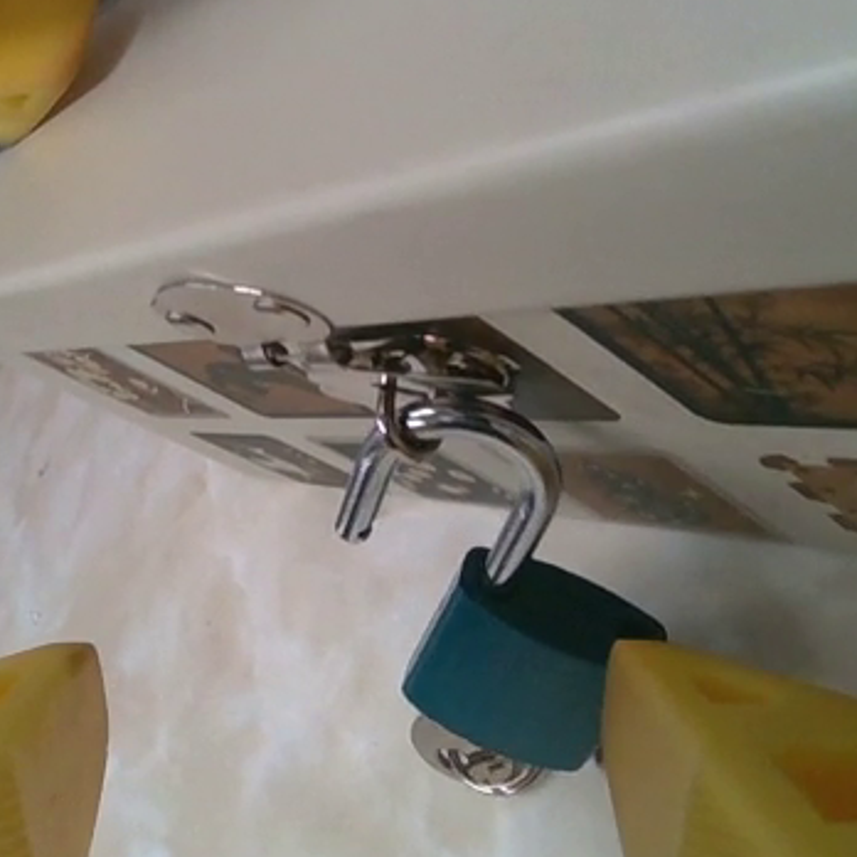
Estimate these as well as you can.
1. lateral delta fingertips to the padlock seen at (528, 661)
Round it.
2 cm to the right.
